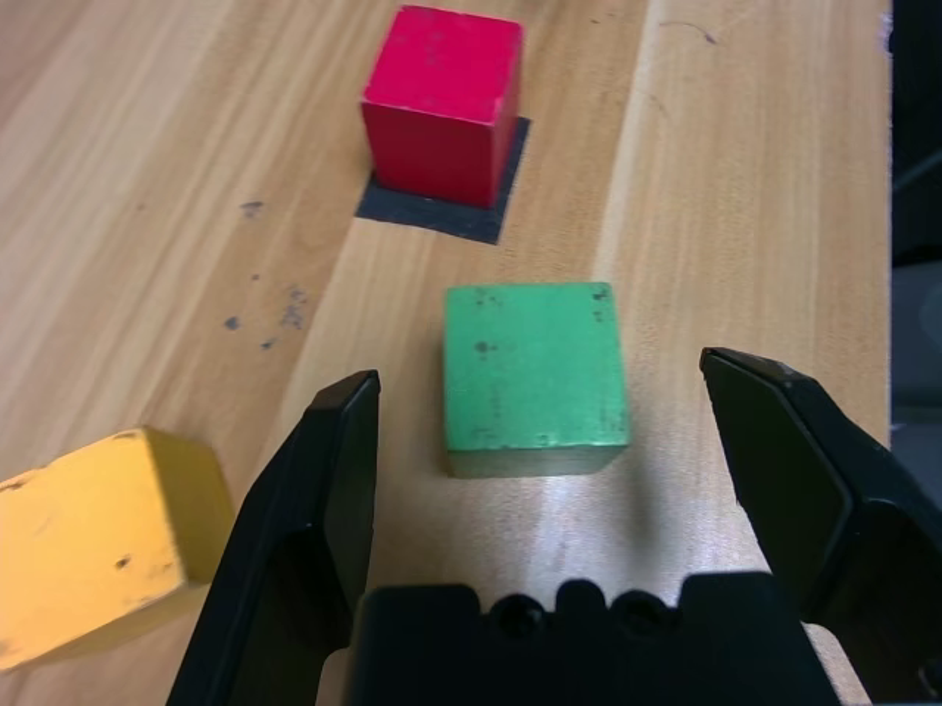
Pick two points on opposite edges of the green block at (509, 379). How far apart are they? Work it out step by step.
True size ≈ 4.1 cm
Edge pixels: (444, 382), (624, 376)
Size in the image = √((624 − 444)² + (382 − 376)²) = 180 px
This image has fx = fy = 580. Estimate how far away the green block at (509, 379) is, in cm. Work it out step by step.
Distance = focal length × true size ÷ size in the image = 580 × 4.1 ÷ 180 = 13.2 cm
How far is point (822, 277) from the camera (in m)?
0.184
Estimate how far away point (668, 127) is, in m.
0.206
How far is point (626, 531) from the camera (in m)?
0.158
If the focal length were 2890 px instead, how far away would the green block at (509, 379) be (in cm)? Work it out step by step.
Distance = focal length × true size ÷ size in the image = 2890 × 4.1 ÷ 180 = 65.8 cm
